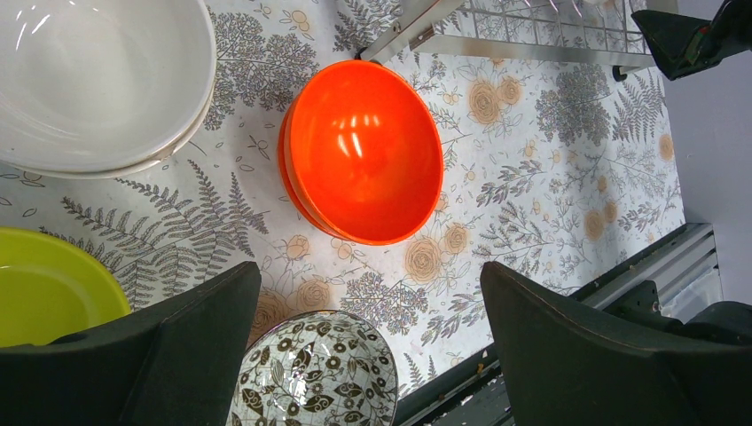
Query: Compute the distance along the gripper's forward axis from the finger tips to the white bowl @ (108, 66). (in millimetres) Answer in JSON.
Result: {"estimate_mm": 111}
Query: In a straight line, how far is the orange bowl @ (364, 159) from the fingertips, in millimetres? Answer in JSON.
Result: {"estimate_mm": 123}
